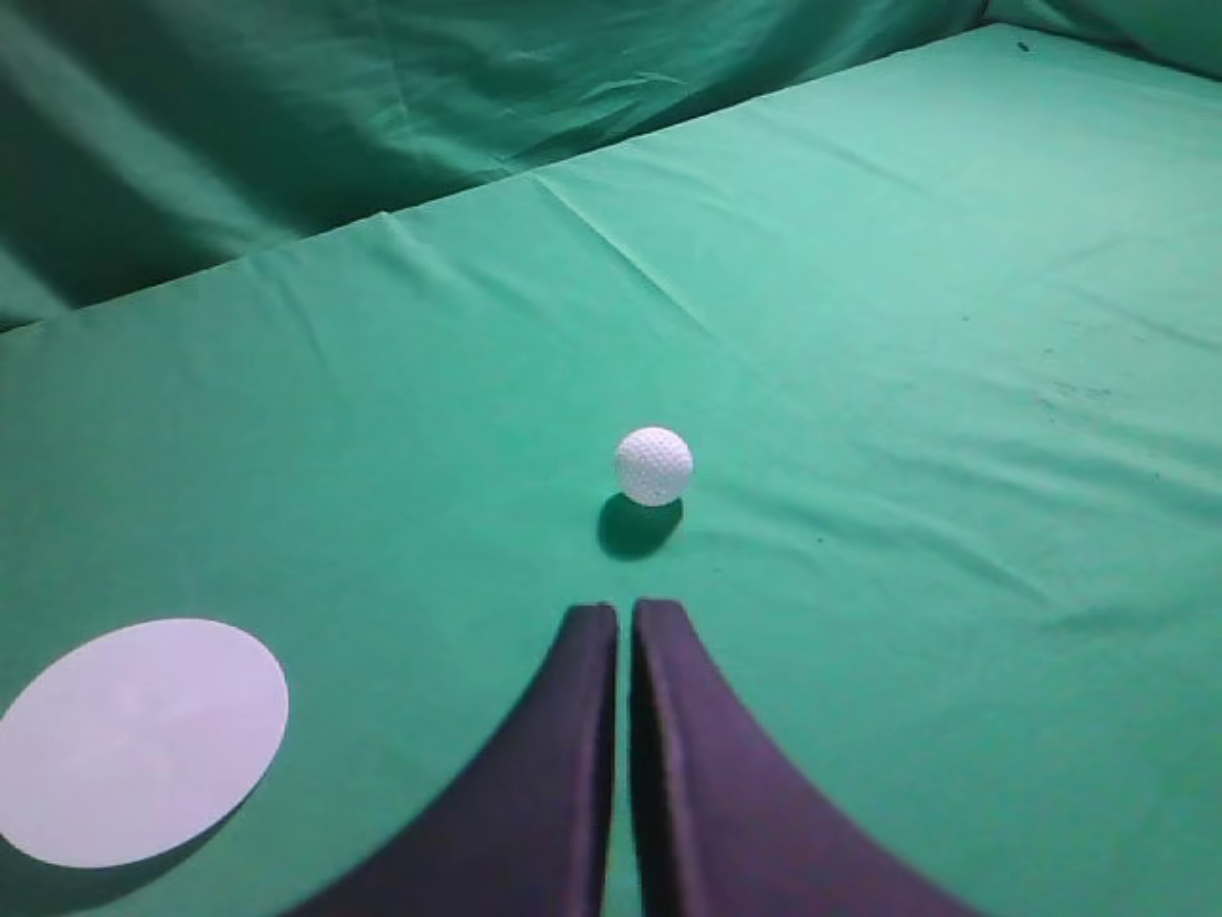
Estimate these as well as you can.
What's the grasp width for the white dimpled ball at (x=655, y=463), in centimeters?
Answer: 3.6cm
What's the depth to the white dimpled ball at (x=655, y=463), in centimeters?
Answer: 44.6cm
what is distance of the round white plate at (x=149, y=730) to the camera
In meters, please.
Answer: 0.395m
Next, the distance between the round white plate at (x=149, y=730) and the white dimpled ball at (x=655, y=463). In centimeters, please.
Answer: 24.5cm
